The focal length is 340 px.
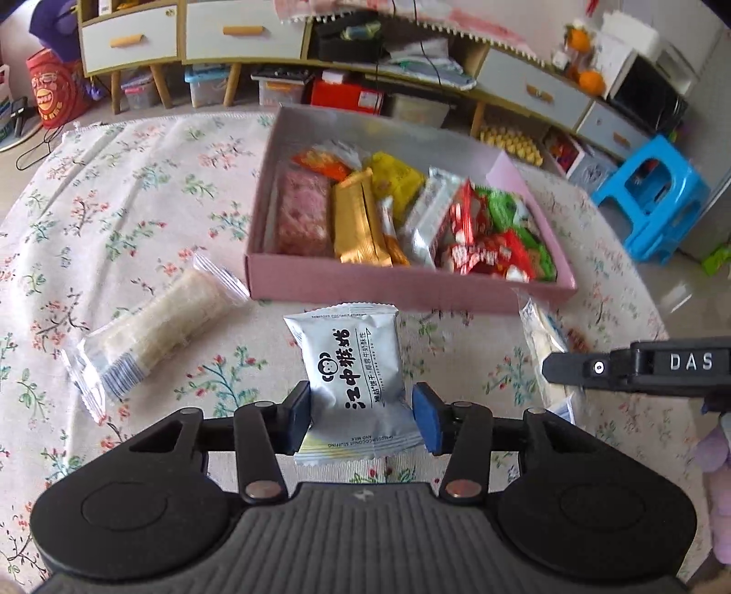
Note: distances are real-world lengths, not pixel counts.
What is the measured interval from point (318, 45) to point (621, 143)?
123.9cm

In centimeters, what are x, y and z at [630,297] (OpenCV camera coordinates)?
(33.4, -1.6, 32.5)

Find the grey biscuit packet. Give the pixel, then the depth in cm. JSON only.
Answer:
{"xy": [354, 366], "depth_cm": 14.2}

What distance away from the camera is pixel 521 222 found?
0.26 m

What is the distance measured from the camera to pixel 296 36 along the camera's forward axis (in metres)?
0.72

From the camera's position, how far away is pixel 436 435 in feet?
0.33

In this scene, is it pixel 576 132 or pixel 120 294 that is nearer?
pixel 120 294

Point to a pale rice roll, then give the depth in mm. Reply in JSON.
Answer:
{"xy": [156, 329], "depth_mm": 171}

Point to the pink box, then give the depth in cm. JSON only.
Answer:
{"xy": [402, 286], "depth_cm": 21.4}

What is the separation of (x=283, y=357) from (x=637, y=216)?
4.555 ft

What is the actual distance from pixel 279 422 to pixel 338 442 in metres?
0.04

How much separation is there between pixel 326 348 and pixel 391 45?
1.08 m

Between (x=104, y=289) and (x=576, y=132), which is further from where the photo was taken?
(x=576, y=132)

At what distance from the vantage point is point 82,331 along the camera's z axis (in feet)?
0.56

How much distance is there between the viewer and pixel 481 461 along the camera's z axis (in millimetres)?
69

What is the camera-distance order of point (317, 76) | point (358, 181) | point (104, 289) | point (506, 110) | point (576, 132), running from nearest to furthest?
point (104, 289), point (358, 181), point (317, 76), point (576, 132), point (506, 110)

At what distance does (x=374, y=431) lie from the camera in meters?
0.14

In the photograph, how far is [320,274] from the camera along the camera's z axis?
0.20m

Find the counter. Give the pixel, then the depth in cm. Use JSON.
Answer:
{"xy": [137, 192], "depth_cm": 24.0}

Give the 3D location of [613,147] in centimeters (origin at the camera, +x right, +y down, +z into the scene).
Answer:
(105.5, -68.4, 101.0)

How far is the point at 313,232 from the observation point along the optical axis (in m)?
0.22
